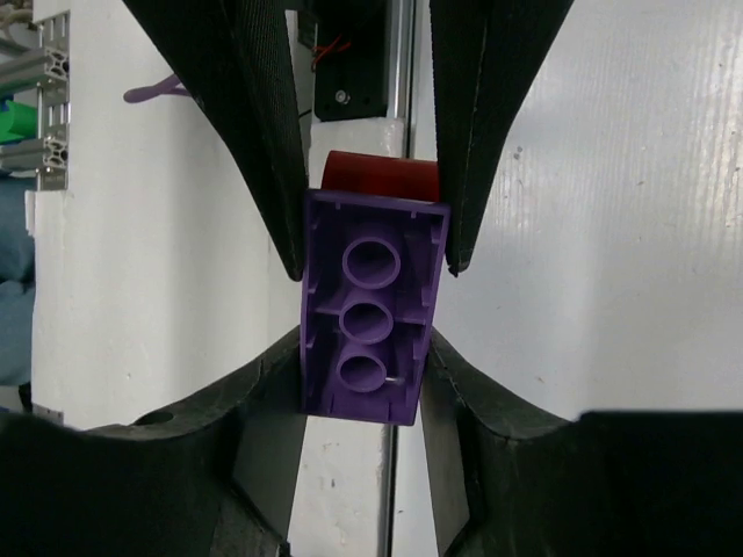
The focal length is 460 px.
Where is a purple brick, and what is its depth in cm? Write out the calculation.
Location: (375, 248)
Opposite edges: (303, 300), (432, 315)
Apparent size = √((432 - 303)² + (315 - 300)²) = 130 px
Actual size ≈ 3.1 cm
Depth = focal length · actual size / apparent size = 460 · 3.1 / 130 = 11.0 cm
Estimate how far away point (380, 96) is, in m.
0.374
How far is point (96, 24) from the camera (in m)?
0.585
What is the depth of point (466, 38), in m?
0.069
